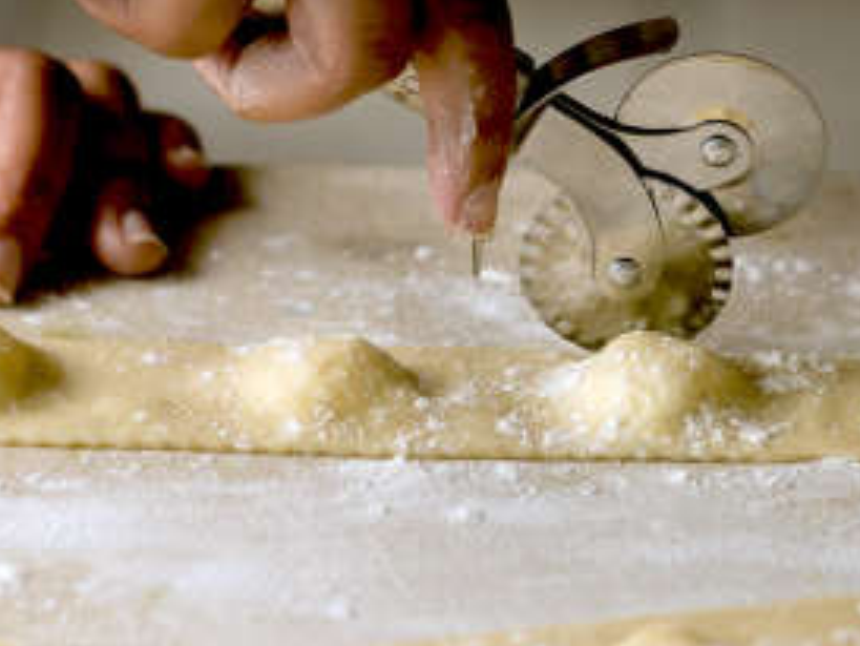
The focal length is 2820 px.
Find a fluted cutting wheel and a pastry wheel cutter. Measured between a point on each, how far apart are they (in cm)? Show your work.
Fluted cutting wheel: at (628, 304), depth ≈ 49.5 cm
Pastry wheel cutter: at (653, 181), depth ≈ 48.7 cm
Difference in the image plane ≈ 2.1 cm
Depth difference = 49.5 - 48.7 = 0.8 cm
Distance = sqrt(difference in the image plane^2 + depth difference^2) = sqrt(2.1^2 + 0.8^2) = 2.2 cm
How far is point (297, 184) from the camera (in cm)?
56.1
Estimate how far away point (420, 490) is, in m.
0.466
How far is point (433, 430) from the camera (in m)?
0.478
